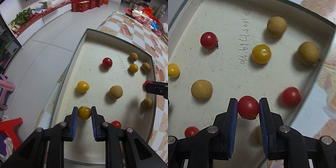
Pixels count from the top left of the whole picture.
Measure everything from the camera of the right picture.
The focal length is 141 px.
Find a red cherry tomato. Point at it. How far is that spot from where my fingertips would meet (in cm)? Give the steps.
Where the fingertips would meet: pixel (248, 106), depth: about 12.9 cm
Red cherry tomato: pixel (248, 107), depth: about 11.5 cm
Forward = object depth - fingertip depth = 11.5 - 12.9 = -1.4 cm
Right of the fingertips: about -0.1 cm
Down from the fingertips: about -0.3 cm
Straight-line distance = sqrt(forward^2 + right^2 + down^2) = sqrt((-1.4)^2 + (-0.1)^2 + (-0.3)^2) = 1.4 cm
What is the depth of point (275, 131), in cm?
7.8
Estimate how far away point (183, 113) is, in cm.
19.1
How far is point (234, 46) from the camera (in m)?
0.184
